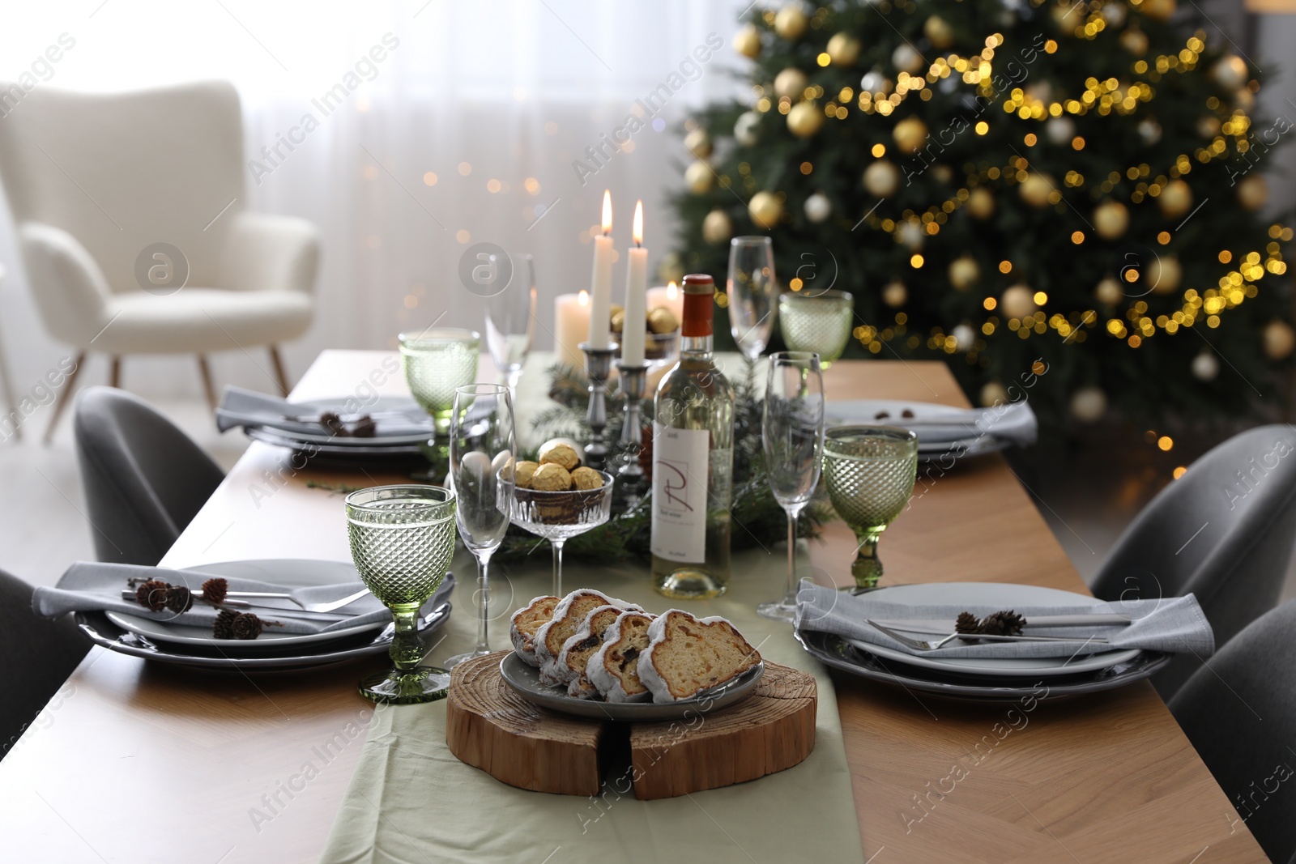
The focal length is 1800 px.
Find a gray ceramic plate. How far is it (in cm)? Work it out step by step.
Pixel: (624, 708)
Edge pixels: (505, 680), (740, 701)
Span in pixels = sqrt((740 - 505)^2 + (701 - 680)^2) = 236 px
Physical span ≈ 17.8 cm
Depth = focal length * physical span / span in pixels = 1800 * 17.8 / 236 = 135.8 cm
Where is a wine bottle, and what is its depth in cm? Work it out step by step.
Pixel: (693, 460)
Edge pixels: (688, 597), (697, 274)
Span in pixels = sqrt((697 - 688)^2 + (597 - 274)^2) = 323 px
Physical span ≈ 29.7 cm
Depth = focal length * physical span / span in pixels = 1800 * 29.7 / 323 = 165.5 cm
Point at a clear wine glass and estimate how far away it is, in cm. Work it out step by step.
Pixel: (483, 485)
Edge pixels: (477, 656), (485, 384)
Span in pixels = sqrt((485 - 477)^2 + (656 - 384)^2) = 272 px
Physical span ≈ 22.8 cm
Depth = focal length * physical span / span in pixels = 1800 * 22.8 / 272 = 150.9 cm
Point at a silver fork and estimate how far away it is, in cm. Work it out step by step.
Pixel: (978, 636)
Edge pixels: (867, 621), (1106, 641)
Span in pixels = sqrt((1106 - 867)^2 + (641 - 621)^2) = 240 px
Physical span ≈ 19.9 cm
Depth = focal length * physical span / span in pixels = 1800 * 19.9 / 240 = 149.2 cm
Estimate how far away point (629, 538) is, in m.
1.741
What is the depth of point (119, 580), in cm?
159.0
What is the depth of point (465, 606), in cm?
164.2
